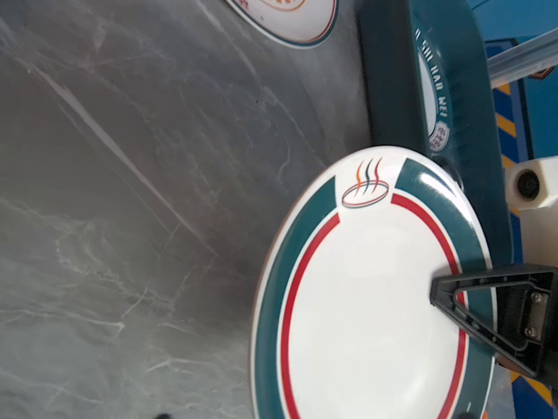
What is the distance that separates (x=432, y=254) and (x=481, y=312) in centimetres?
5.5

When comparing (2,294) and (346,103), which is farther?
(346,103)

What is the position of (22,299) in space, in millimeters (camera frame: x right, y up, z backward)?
(-118, -40, -175)

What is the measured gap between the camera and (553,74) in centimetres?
63.4

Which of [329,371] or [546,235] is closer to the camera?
[329,371]

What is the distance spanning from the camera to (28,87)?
19.3 centimetres

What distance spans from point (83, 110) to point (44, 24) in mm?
43

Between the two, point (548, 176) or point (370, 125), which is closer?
point (548, 176)

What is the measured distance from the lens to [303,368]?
0.156m

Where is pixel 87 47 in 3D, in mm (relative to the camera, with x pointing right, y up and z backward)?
(-105, 84, -214)

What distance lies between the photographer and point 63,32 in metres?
0.208

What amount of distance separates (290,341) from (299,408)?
1.09 inches

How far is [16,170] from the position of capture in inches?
7.22

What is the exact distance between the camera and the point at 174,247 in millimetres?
226

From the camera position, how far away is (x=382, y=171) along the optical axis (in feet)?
0.589

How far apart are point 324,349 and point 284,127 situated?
0.191 m

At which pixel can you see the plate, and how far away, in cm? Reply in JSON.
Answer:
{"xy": [368, 339], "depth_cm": 18.3}

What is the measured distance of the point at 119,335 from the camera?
0.649 feet
